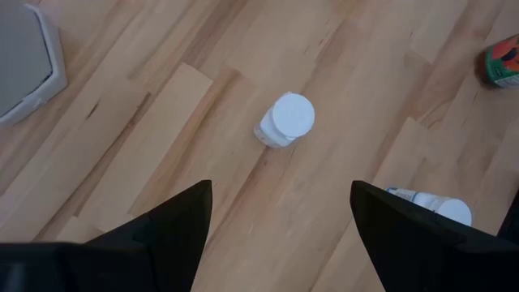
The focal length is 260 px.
Query: If you walked around to the far side and faced the camera, would the white bottle located at (285, 125) be on your right or left relative to the green-and-orange labelled bottle located at (496, 67)?
Result: right
Query: Counting objects from the left edge of the photo, would the white bottle located at (285, 125) be counted before the green-and-orange labelled bottle located at (496, 67)?
Result: yes
